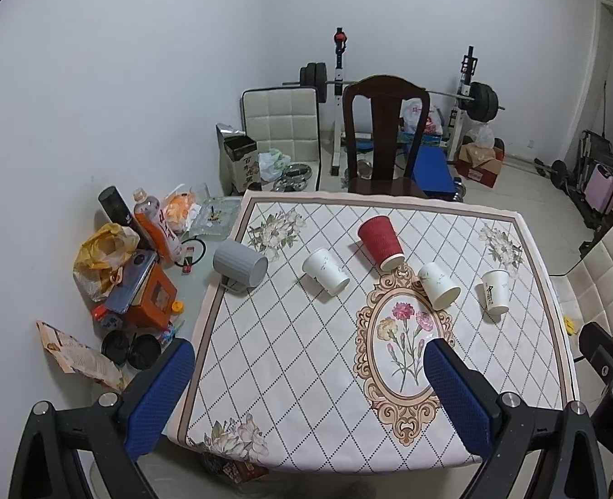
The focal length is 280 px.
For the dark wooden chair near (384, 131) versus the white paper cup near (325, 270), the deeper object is the dark wooden chair.
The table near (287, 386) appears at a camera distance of 48 cm.
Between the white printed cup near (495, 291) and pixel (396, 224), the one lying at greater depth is pixel (396, 224).
